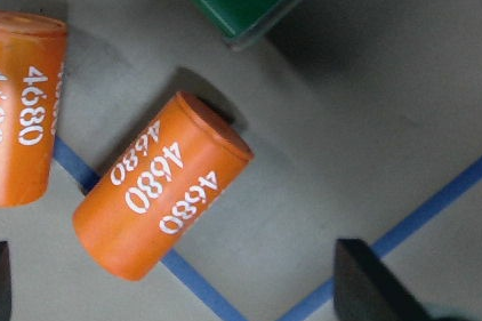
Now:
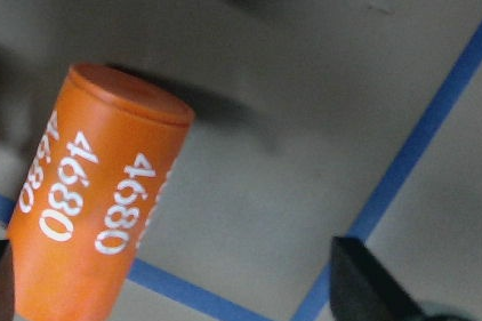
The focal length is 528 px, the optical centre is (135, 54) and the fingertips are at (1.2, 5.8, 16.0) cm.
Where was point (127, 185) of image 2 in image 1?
[196, 189]
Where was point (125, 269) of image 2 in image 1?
[168, 247]
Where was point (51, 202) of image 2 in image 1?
[139, 184]
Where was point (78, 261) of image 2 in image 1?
[143, 230]
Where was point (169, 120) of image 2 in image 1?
[237, 153]
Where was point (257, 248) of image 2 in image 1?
[260, 266]
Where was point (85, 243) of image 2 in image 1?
[153, 220]
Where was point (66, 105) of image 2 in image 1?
[169, 120]
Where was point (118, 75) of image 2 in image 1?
[206, 108]
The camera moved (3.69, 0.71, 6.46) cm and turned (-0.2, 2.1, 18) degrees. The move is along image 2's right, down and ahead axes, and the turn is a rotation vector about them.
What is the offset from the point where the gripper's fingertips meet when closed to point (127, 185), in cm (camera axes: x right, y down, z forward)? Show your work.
Same point in image 1: (196, 189)
Lens distortion: small
Without the rotation = (196, 189) rotated by (0.2, -2.1, -18) degrees = (215, 164)
Parallax in x = 215 - 127 = 88 px
Pixels from centre = 215 - 135 = 80 px
Depth = (focal length · move right - pixels from centre · move ahead) / parallax = (528 · 3.69 - 80 · 6.46) / 88 = (1948.32 - 516.8) / 88 = 1431.52 / 88 = 16.3 cm
Right of the camera = (x - centre x) · depth / focal length = (127 - 135) · 16.3 / 528 = -0.2 cm
Down from the camera = (y - centre y) · depth / focal length = (185 - 54) · 16.3 / 528 = 4.0 cm
Offset = (right, down, depth) - fingertips = (-0.2, 4.0, 16.3) - (1.2, 5.8, 16.0) = (-1.4, -1.8, 0.3) cm
Between the fingers? no
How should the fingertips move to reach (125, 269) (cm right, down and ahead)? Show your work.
Same point in image 1: (168, 247)
Lens distortion: small
Without the rotation = (168, 247) rotated by (0.2, -2.1, -18) degrees = (206, 228)
Parallax in x = 206 - 125 = 81 px
Pixels from centre = 206 - 135 = 71 px
Depth = (focal length · move right - pixels from centre · move ahead) / parallax = (528 · 3.69 - 71 · 6.46) / 81 = (1948.32 - 458.66) / 81 = 1489.66 / 81 = 18.4 cm
Right of the camera = (x - centre x) · depth / focal length = (125 - 135) · 18.4 / 528 = -0.3 cm
Down from the camera = (y - centre y) · depth / focal length = (269 - 54) · 18.4 / 528 = 7.5 cm
Offset = (right, down, depth) - fingertips = (-0.3, 7.5, 18.4) - (1.2, 5.8, 16.0) = (-1.5, 1.7, 2.4) cm
Between the fingers? no
